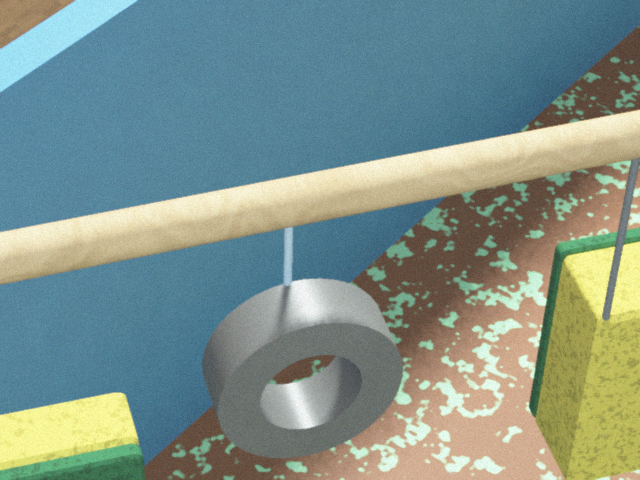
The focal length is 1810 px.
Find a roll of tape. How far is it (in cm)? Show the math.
Pixel: (288, 339)
Edges: (214, 407), (387, 329)
Apparent span = sqrt((387 - 214)^2 + (407 - 329)^2) = 190 px
Real span: about 5.6 cm
Distance from the camera = focal length * real span / apparent span = 1810 * 5.6 / 190 = 53.3 cm
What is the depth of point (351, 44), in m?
0.946
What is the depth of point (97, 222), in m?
0.497
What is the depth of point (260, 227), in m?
0.508
